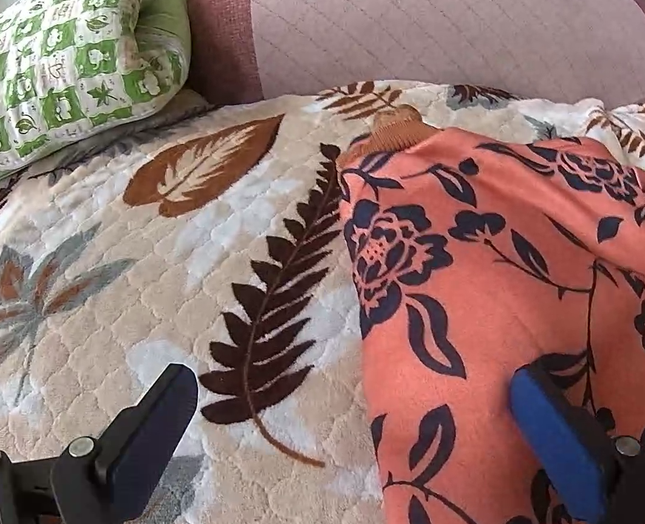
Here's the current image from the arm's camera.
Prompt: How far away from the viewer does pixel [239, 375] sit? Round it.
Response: 7 in

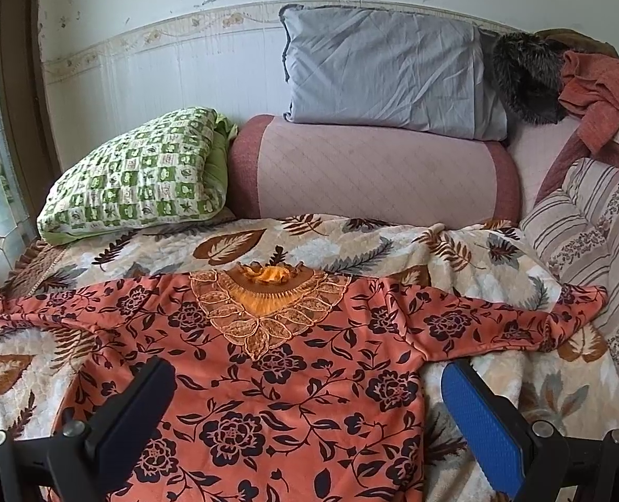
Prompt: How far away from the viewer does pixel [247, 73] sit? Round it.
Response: 36 in

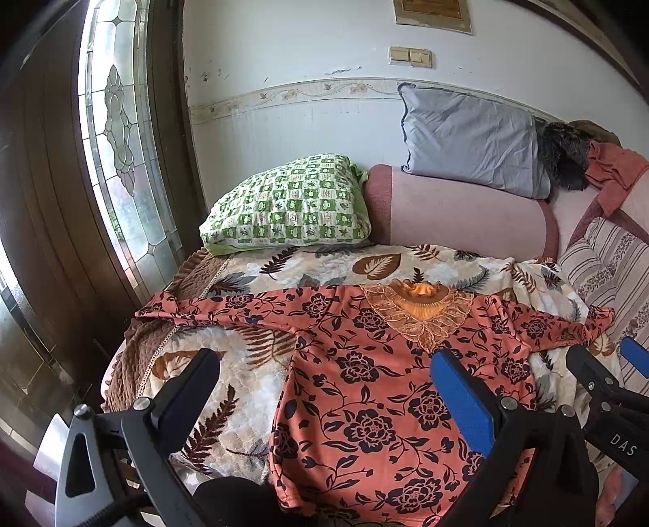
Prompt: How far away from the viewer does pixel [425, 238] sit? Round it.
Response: 31 in

